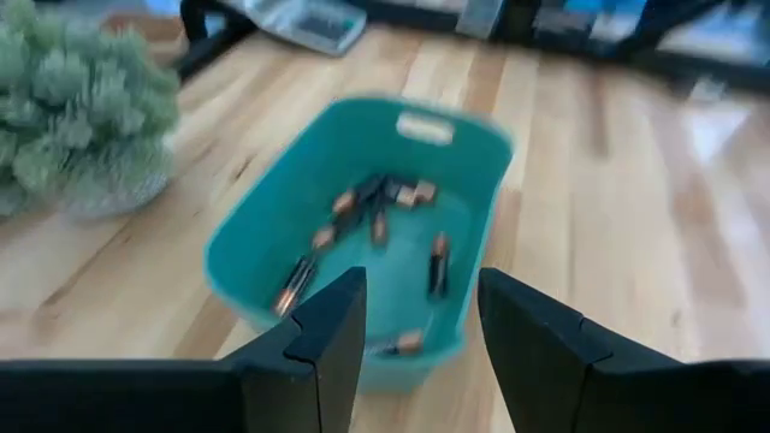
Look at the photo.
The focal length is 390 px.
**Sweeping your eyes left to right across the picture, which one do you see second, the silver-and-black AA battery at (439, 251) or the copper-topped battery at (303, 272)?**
The silver-and-black AA battery.

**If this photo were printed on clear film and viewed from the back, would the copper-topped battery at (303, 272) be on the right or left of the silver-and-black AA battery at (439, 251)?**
Right.

